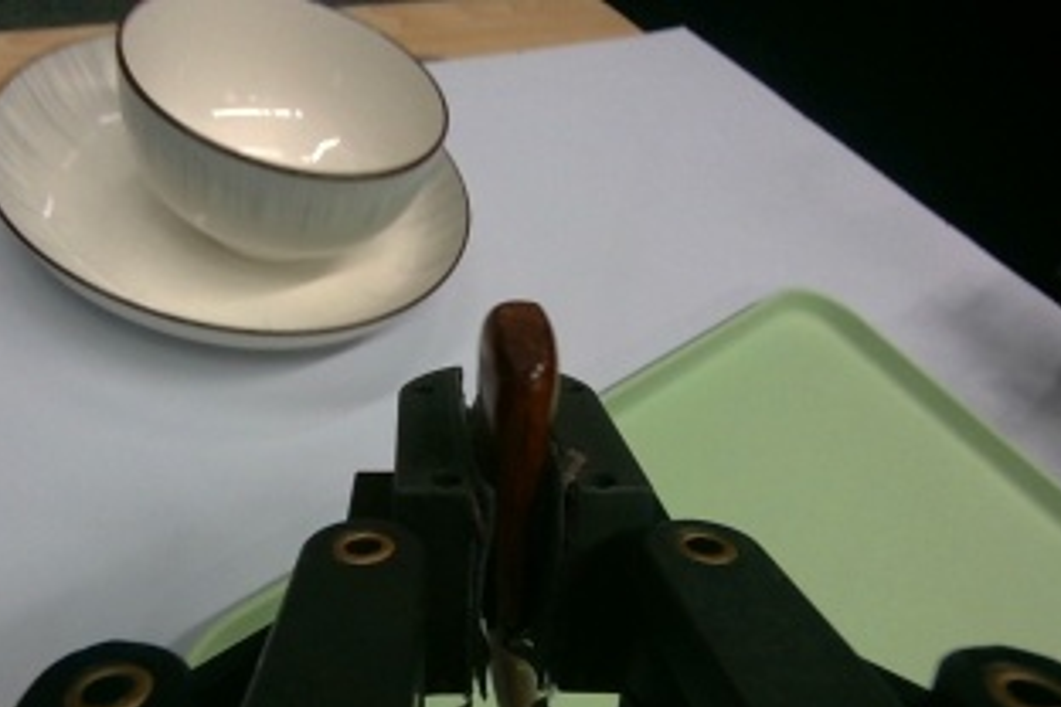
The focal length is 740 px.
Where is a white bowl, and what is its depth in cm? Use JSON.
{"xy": [283, 110], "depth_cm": 29.3}
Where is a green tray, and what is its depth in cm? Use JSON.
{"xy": [804, 443], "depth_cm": 32.4}
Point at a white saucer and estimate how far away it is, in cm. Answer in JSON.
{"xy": [117, 246], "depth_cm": 26.9}
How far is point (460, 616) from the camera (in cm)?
8.2
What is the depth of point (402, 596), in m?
0.066
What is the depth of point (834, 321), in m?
0.381
